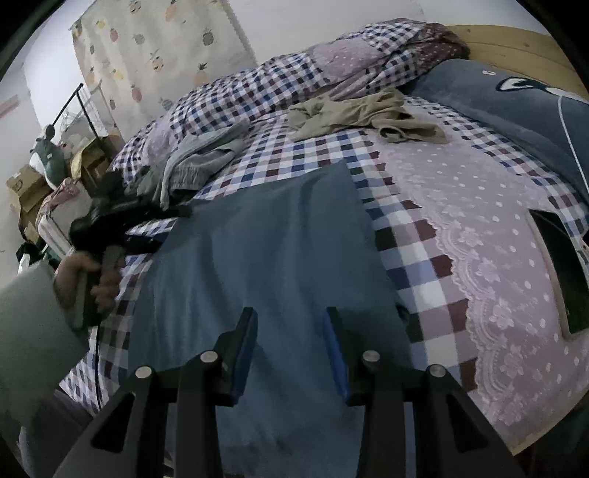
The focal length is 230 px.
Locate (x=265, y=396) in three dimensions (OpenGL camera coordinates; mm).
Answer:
(-17, -96, -132)

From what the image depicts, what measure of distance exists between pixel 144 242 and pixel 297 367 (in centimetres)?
31.8

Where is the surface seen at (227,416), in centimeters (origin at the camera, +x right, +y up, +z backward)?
(-4.6, -11.7, -13.0)

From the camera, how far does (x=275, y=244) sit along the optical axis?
20.8 centimetres

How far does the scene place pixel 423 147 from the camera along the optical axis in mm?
351

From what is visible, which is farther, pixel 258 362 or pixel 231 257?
pixel 231 257

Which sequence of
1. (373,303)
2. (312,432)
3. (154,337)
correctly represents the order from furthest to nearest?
1. (154,337)
2. (373,303)
3. (312,432)

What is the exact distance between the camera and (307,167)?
1.315ft

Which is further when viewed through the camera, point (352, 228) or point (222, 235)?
point (222, 235)

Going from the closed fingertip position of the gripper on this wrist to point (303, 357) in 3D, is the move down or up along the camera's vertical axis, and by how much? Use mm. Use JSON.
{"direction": "down", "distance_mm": 33}

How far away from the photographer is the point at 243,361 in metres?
0.083

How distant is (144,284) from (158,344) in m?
0.095

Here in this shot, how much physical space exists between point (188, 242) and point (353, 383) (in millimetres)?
244

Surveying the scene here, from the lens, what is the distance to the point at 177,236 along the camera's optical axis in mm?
276

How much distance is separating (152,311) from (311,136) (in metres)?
0.485

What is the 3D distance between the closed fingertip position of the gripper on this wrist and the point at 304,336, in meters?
0.029

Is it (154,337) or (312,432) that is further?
(154,337)

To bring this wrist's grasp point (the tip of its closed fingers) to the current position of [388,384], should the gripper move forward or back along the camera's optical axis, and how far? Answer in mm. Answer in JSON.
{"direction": "back", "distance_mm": 68}

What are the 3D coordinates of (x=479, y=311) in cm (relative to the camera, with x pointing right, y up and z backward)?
(14.7, -4.4, -12.7)

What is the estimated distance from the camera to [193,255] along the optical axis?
234 millimetres

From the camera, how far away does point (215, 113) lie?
73.4 centimetres

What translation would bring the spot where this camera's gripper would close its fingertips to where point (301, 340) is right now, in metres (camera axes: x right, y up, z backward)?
(0.006, -0.022, -0.019)

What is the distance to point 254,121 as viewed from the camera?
76.2cm

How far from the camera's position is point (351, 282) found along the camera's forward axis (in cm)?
16.0

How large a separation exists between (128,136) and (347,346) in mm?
1888

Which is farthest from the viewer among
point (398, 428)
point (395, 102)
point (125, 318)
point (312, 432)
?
point (395, 102)

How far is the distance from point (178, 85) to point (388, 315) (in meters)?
1.584
